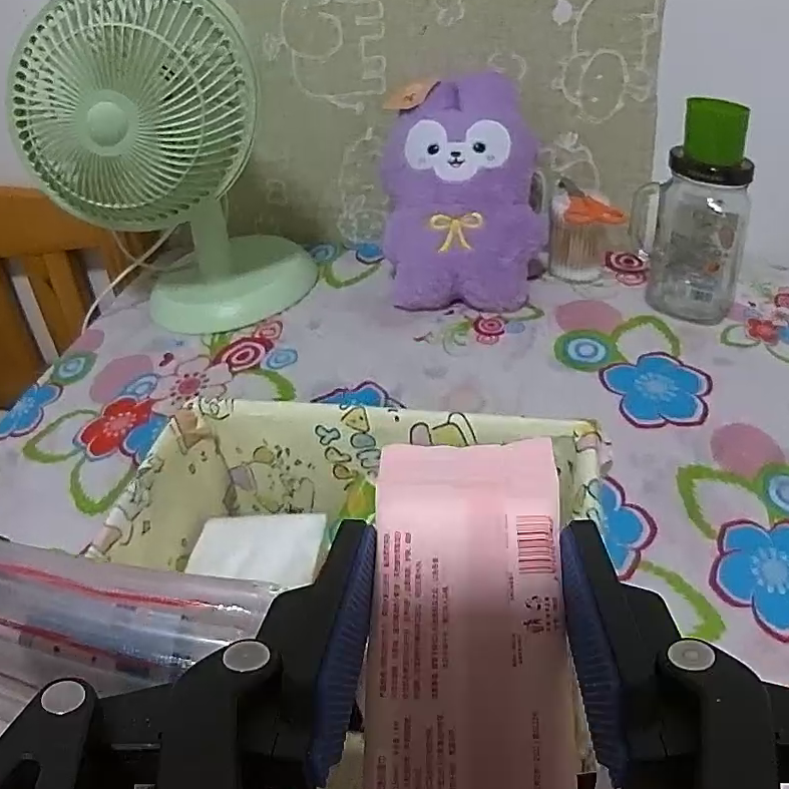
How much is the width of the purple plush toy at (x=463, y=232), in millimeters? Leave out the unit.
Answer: 122
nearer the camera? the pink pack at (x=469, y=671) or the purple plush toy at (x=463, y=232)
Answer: pink pack
